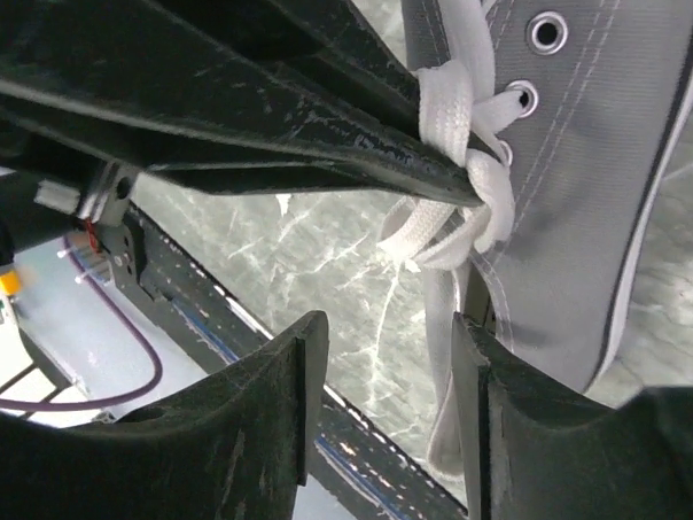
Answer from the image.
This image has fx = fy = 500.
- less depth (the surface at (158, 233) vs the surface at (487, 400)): The surface at (487, 400).
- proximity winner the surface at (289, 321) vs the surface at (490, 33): The surface at (490, 33).
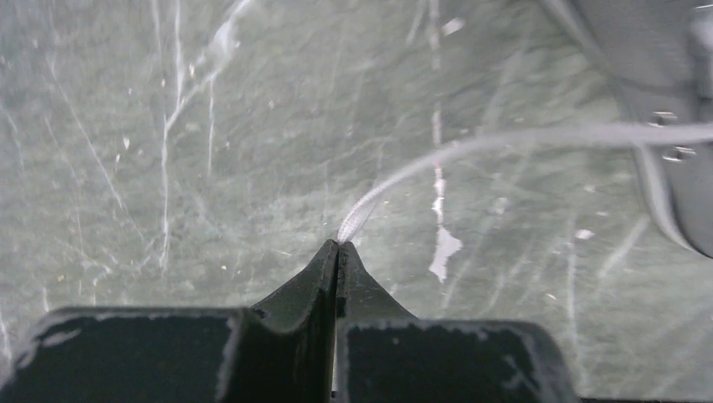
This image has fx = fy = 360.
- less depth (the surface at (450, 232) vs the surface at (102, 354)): The surface at (102, 354).
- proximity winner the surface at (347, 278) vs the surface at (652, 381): The surface at (347, 278).
